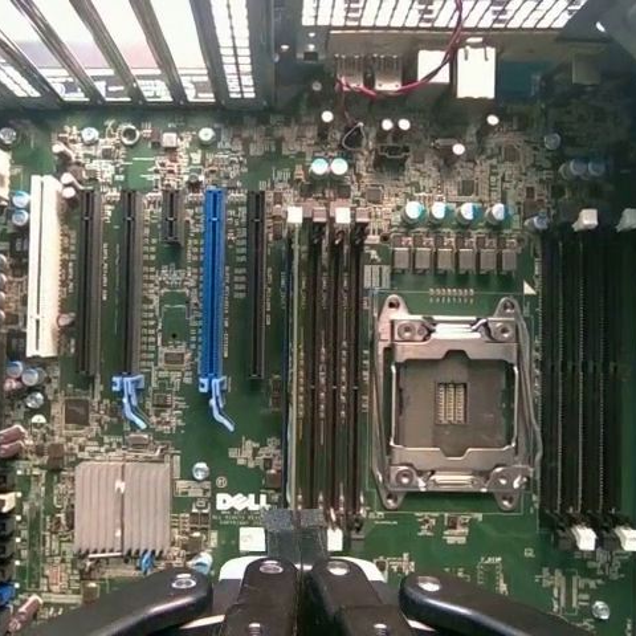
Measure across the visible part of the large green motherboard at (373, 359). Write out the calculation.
True size: about 30.8 cm
Edges: (10, 357), (633, 361)
Apparent size = sqrt((633 - 10)^2 + (361 - 357)^2) = 623 px
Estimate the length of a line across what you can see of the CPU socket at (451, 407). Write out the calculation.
True size: about 8.4 cm
Edges: (451, 491), (453, 316)
Apparent size = sqrt((453 - 451)^2 + (491 - 316)^2) = 175 px
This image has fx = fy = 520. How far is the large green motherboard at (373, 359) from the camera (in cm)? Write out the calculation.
Distance = focal length * true size / apparent size = 520 * 30.8 / 623 = 25.7 cm
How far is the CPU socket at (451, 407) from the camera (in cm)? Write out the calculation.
Distance = focal length * true size / apparent size = 520 * 8.4 / 175 = 25.0 cm
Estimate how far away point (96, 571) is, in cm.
25.6
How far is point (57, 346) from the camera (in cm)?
25.7
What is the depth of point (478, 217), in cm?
25.8
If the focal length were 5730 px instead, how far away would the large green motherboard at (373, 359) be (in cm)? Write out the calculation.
Distance = focal length * true size / apparent size = 5730 * 30.8 / 623 = 283.3 cm
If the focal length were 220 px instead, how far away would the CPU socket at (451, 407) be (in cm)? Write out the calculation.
Distance = focal length * true size / apparent size = 220 * 8.4 / 175 = 10.6 cm
